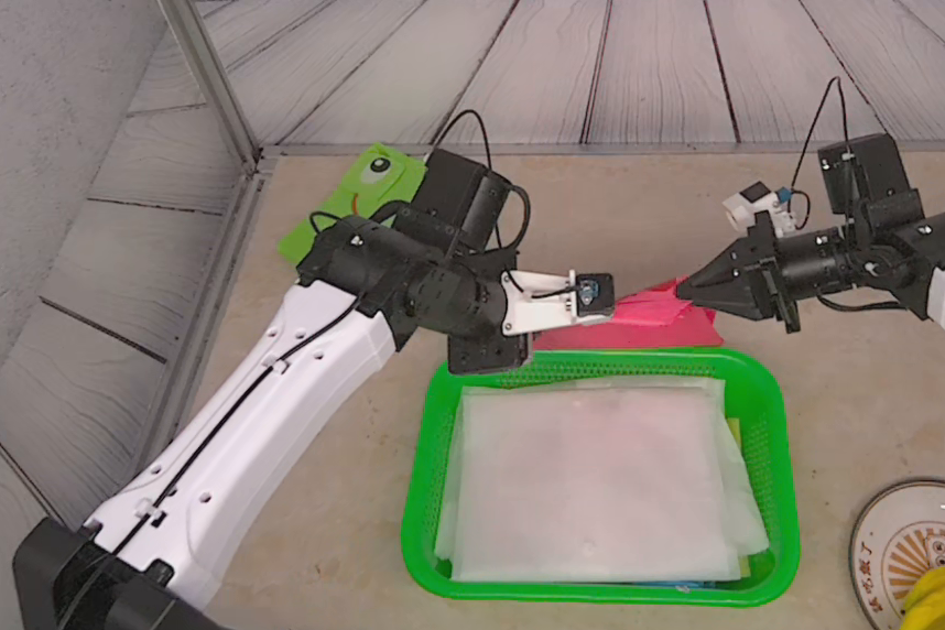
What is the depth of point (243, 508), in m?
0.449
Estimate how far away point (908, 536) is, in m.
0.864
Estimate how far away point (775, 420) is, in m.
0.862
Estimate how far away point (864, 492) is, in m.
0.889
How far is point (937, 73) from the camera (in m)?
1.183
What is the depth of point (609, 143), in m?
1.267
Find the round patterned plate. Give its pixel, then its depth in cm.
(909, 531), 86.5 cm
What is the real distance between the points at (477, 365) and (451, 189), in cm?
16.9
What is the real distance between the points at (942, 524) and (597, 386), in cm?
38.6
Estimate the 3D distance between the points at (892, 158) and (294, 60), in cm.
83.1
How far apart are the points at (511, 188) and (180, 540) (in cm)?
31.7
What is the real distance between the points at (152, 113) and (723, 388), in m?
0.768
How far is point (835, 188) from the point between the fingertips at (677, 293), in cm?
17.3
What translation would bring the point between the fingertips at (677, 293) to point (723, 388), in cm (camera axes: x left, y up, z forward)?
-6.1, -11.4, 12.2
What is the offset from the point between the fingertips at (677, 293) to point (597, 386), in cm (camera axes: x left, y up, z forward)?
7.4, -11.3, 12.9
